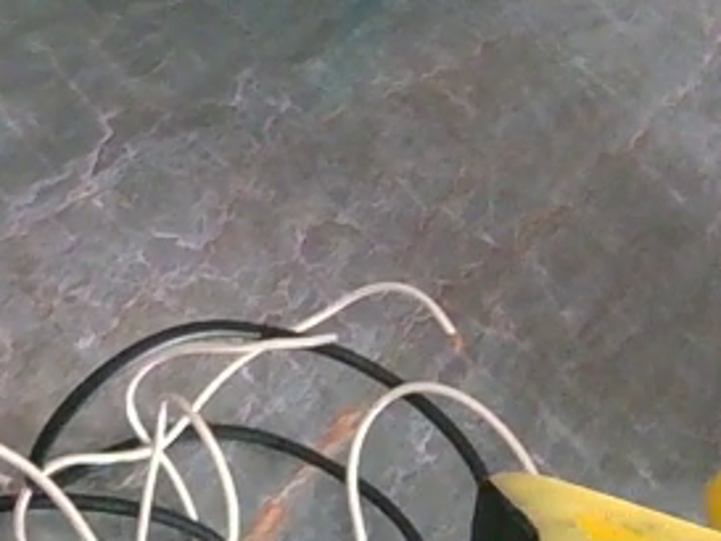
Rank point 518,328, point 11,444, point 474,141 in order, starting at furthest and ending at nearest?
point 474,141, point 518,328, point 11,444

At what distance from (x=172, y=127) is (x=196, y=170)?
0.013 metres

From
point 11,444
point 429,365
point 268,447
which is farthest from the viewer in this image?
point 429,365

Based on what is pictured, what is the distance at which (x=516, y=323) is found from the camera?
1.003 feet

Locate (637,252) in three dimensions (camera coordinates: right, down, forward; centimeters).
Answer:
(8.5, -0.7, 34.6)

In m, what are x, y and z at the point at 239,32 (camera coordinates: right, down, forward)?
(-0.035, -0.069, 0.296)

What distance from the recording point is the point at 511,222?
12.70 inches

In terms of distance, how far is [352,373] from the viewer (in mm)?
269

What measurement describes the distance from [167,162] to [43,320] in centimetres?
5.8

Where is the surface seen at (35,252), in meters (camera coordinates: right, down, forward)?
(-0.075, -0.004, 0.235)

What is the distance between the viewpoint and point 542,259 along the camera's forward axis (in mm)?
323

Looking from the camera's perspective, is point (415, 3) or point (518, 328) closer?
point (518, 328)

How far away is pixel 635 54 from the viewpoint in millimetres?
395

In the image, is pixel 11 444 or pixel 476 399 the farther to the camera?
pixel 476 399

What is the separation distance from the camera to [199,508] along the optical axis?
0.763ft

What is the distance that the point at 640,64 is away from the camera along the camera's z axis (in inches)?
15.48

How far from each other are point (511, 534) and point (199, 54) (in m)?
0.222

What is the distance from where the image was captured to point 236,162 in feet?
0.909

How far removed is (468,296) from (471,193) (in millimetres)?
35

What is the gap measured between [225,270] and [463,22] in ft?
0.462

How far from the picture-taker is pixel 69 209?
0.799 ft

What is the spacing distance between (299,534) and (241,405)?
0.031 meters
